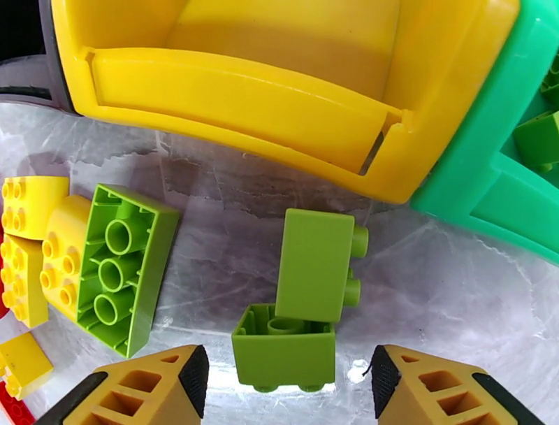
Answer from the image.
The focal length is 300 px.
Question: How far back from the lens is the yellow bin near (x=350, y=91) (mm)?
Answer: About 64 millimetres.

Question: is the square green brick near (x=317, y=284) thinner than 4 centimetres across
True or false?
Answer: True

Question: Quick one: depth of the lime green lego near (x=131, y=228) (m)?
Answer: Approximately 0.095 metres.

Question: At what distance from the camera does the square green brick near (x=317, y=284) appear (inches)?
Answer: 3.2 inches or so.

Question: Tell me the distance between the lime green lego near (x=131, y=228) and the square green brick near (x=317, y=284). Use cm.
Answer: My estimate is 6.7 centimetres.

